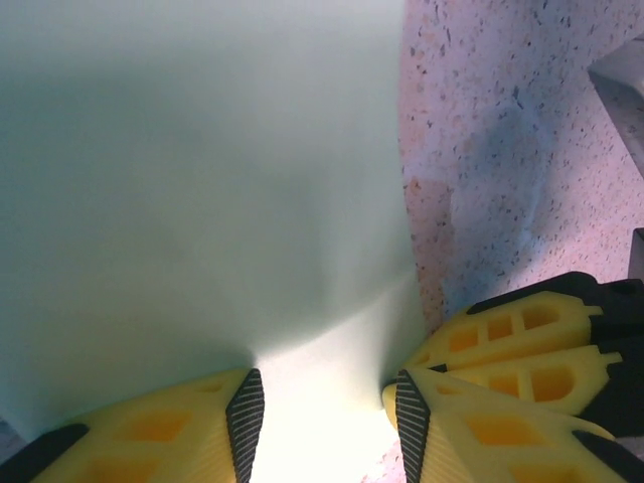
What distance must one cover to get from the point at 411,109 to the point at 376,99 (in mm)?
12

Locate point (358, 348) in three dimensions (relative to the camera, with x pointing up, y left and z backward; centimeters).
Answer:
(-3.1, -1.1, -11.4)

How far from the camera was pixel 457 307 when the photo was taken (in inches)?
5.58

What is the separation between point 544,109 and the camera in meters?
0.138

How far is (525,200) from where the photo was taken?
150 millimetres

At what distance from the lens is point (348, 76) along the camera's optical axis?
8.4 cm

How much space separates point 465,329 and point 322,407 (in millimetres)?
53

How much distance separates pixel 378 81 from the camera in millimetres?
90

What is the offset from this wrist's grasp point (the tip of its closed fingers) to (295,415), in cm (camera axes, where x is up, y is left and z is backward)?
(-1.3, 0.9, -1.3)

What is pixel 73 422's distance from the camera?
2.46 inches

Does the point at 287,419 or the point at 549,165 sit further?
the point at 549,165

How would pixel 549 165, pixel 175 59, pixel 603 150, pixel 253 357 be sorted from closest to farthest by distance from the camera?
pixel 175 59 → pixel 253 357 → pixel 549 165 → pixel 603 150

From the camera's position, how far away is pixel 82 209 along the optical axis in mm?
61

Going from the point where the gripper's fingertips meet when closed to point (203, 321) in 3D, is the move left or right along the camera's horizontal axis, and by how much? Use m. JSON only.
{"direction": "left", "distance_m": 0.026}

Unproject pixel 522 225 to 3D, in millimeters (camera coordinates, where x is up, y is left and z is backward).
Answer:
(6, -79, -154)

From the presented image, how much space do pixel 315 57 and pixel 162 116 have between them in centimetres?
3.3

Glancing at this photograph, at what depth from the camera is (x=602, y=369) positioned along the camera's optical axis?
0.290ft

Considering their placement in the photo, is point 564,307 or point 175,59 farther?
point 564,307

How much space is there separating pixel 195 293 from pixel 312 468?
7.4 cm

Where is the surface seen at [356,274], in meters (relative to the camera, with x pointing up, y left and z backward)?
(-0.009, -0.009, -0.104)

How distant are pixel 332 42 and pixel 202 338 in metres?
0.067

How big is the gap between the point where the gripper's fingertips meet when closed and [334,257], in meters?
0.031

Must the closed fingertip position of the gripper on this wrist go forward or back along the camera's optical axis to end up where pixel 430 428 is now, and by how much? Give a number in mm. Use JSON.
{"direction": "back", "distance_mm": 26}

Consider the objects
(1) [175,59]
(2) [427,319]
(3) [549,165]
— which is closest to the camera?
(1) [175,59]

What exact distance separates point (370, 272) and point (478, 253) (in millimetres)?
54

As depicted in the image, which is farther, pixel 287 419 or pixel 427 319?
pixel 427 319

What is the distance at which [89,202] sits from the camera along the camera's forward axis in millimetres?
62
